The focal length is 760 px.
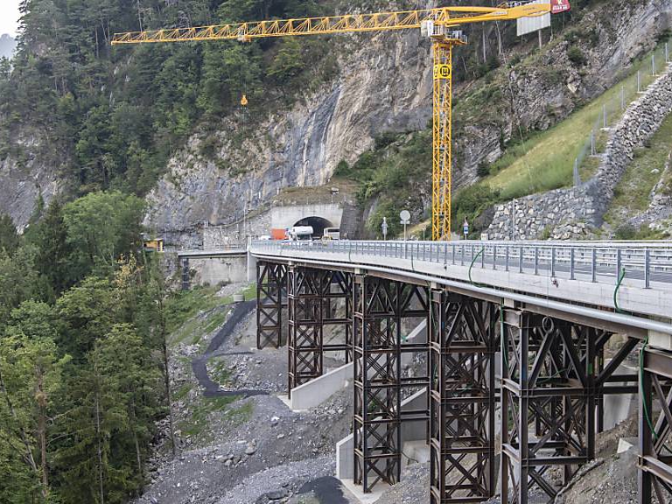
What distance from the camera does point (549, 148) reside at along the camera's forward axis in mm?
52237

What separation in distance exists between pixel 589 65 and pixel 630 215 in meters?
22.7

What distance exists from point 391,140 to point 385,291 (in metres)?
50.4

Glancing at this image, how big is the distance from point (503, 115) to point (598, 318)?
50.7 m

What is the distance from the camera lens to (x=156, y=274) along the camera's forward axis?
44746 mm

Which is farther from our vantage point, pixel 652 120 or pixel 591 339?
pixel 652 120

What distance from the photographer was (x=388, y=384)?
29.0 metres

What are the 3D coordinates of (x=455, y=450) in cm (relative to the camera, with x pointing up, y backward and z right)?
(-562, -2141, 339)

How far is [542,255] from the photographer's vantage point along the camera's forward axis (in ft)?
54.5

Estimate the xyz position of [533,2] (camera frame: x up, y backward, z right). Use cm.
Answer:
(2246, -6782, 1774)

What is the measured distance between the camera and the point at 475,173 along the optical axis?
60.2 metres

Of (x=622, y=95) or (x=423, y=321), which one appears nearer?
(x=423, y=321)

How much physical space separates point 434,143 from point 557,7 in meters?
16.9

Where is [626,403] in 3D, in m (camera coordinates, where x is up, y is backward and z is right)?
(-4.15, -20.59, 7.96)

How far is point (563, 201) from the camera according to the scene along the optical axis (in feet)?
139

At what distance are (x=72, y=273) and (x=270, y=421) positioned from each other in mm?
29065

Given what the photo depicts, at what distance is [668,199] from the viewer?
38.7 meters

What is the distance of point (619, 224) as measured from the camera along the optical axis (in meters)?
40.2

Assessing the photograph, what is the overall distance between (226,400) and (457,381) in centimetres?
2200

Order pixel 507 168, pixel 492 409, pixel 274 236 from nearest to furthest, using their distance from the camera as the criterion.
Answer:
pixel 492 409 < pixel 507 168 < pixel 274 236

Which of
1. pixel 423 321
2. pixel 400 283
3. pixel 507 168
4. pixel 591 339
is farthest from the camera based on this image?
pixel 507 168

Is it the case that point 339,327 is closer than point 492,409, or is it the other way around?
point 492,409

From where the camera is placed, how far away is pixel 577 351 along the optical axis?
17222 mm
